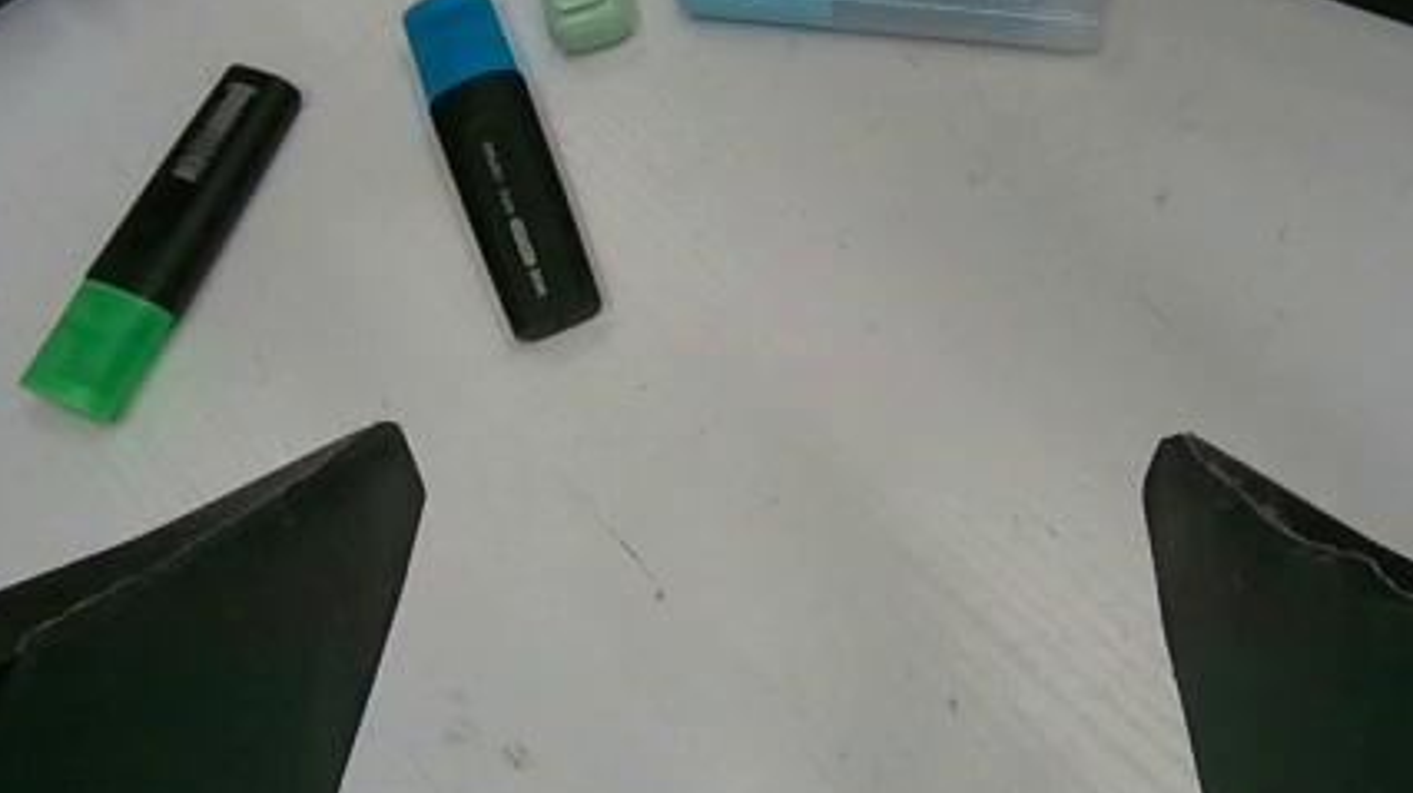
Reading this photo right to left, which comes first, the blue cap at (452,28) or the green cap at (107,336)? The blue cap
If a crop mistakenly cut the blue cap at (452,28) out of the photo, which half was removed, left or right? Left
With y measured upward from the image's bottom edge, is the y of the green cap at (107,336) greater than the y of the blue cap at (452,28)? No
